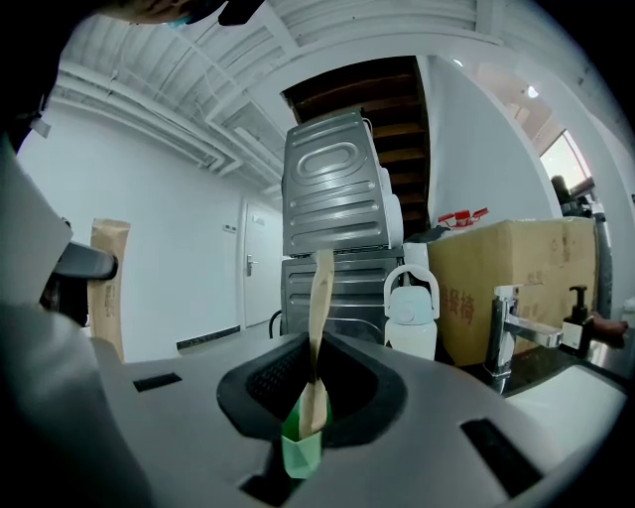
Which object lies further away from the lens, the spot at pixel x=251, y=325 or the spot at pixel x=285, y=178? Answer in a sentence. The spot at pixel x=251, y=325 is further.
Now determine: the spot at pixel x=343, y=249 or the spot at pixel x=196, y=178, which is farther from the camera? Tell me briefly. Farther: the spot at pixel x=196, y=178
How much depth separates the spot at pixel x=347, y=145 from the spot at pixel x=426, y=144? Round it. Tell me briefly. 0.51 meters more distance.
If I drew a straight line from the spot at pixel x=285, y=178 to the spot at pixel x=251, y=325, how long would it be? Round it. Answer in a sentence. That's roughly 2.20 meters.
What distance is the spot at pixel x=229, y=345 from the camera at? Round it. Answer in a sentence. It's roughly 1.47 meters from the lens.
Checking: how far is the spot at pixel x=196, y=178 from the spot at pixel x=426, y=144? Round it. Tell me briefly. Close to 2.67 meters.
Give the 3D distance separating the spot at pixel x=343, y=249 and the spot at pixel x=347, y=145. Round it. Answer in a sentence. It comes to 0.51 meters.
